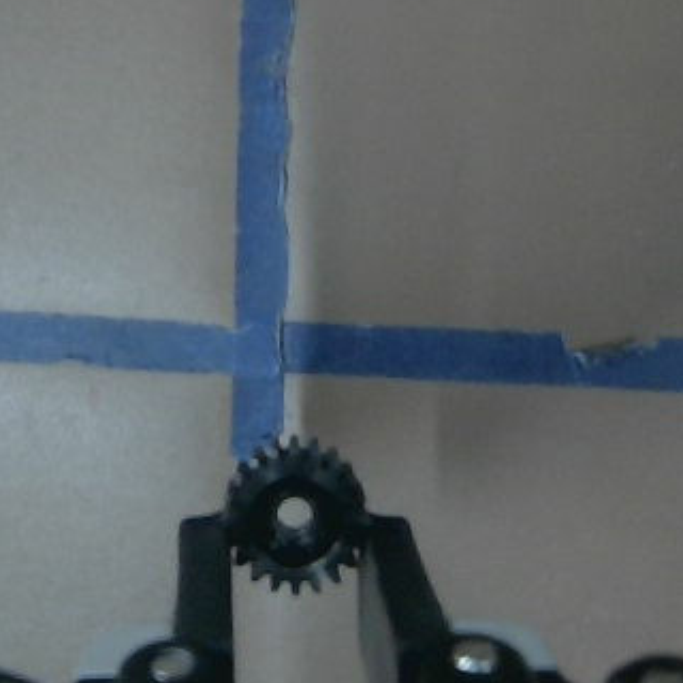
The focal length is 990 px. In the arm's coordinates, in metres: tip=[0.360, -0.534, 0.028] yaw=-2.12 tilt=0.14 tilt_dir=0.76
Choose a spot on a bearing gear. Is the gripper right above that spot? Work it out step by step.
Bearing gear: pixel (287, 523)
Going straight down, the gripper lands at: (292, 579)
Offset right in the picture ≈ -0.001 m
Offset up in the picture ≈ 0.010 m
Picture right, in the arm's axes = (cos(yaw), sin(yaw)) = (cos(-2.12), sin(-2.12)) = (-0.522, -0.853)
Picture up, in the arm's axes = (-sin(yaw), cos(yaw)) = (0.853, -0.522)
Move = offset right · picture right + offset up · picture up = -0.001 · (-0.522, -0.853) + 0.010 · (0.853, -0.522) = (0.009, -0.004) m
New position = tip + move = (0.360, -0.534) + (0.009, -0.004) = (0.369, -0.538) m
Distance to move = √(0.009² + (-0.004)²) = 0.010 m
Lined up (within 0.02 m)? 0.010 < 0.02, so yes
